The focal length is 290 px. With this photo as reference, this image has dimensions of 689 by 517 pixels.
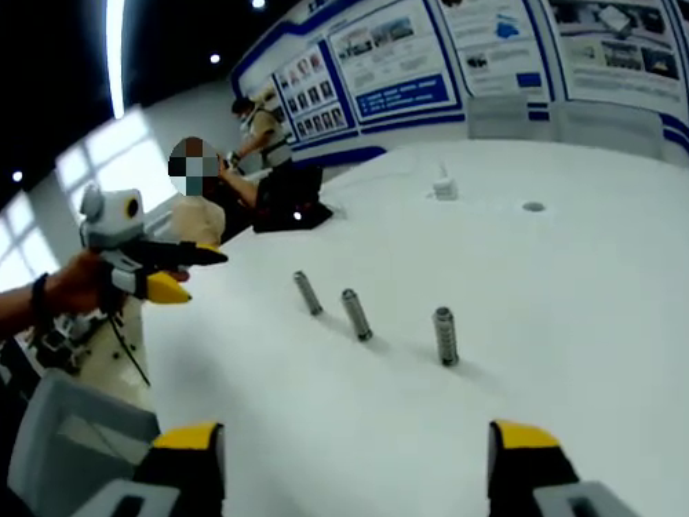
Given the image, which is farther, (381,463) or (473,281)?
(473,281)

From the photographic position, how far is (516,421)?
0.499 feet

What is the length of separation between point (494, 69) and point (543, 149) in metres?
1.404

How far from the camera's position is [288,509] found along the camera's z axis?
146 mm

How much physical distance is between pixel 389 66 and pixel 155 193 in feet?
11.619

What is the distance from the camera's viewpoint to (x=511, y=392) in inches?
6.82

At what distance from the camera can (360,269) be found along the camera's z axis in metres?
0.400

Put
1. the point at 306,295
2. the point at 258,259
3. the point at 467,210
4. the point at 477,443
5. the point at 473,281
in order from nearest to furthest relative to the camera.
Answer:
the point at 477,443, the point at 473,281, the point at 306,295, the point at 467,210, the point at 258,259

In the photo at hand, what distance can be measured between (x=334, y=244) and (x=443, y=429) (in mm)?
370

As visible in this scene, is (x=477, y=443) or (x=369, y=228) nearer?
(x=477, y=443)

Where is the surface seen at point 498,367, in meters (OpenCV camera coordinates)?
(0.124, 0.085, 0.197)

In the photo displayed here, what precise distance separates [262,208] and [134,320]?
302.7cm

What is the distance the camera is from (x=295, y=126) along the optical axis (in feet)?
11.472

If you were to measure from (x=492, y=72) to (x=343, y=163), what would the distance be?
6.708ft

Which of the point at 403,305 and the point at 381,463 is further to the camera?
the point at 403,305

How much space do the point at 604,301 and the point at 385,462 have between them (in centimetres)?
25.6

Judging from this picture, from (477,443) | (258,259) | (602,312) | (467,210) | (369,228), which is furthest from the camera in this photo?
(258,259)

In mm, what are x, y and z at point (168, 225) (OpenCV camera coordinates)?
(-741, -158, 1060)

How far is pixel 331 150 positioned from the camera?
3.323m

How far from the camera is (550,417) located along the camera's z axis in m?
0.142

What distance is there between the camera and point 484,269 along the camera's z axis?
30.9 centimetres

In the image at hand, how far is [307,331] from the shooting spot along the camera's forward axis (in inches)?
12.61

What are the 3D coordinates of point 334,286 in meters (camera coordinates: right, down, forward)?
(-0.014, 0.037, 0.385)
